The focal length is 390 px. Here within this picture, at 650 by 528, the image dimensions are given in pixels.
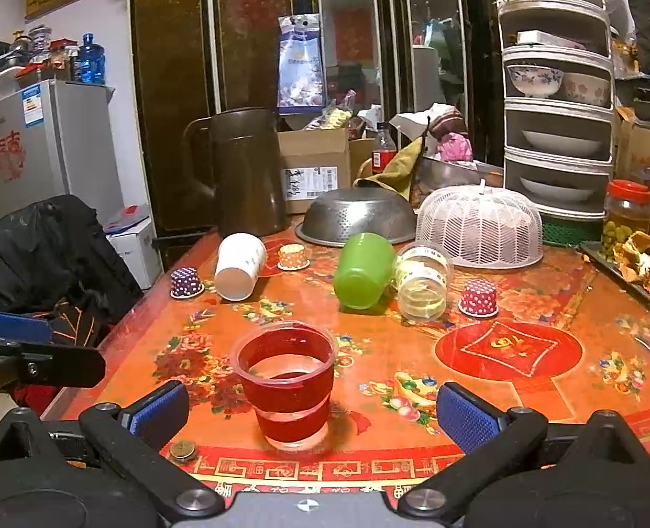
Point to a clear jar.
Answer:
(422,283)

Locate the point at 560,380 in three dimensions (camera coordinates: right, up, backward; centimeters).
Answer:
(22.5, -10.6, -30.8)

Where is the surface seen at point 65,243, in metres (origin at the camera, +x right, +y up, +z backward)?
(-0.829, 0.081, -1.049)

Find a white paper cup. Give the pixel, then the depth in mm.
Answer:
[239,266], 476 mm

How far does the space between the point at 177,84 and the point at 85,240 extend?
0.627m

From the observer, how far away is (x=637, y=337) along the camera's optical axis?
348 millimetres

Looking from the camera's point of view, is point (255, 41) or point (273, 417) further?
point (255, 41)

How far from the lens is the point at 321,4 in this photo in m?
1.139

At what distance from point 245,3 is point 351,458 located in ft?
4.581

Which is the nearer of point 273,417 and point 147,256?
point 273,417

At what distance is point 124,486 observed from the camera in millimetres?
51

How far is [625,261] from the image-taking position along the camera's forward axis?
0.459 m

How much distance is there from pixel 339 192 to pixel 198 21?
93.6 centimetres

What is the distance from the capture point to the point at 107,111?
5.429ft

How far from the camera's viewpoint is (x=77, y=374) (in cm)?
13.9

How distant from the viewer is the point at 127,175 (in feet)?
5.898

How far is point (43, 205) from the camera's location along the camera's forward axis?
1.037 m

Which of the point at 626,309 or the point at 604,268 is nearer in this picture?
the point at 626,309

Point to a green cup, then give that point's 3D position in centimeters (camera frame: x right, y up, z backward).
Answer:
(363,270), at (4.3, -0.7, -43.7)

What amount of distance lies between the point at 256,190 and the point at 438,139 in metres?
0.430
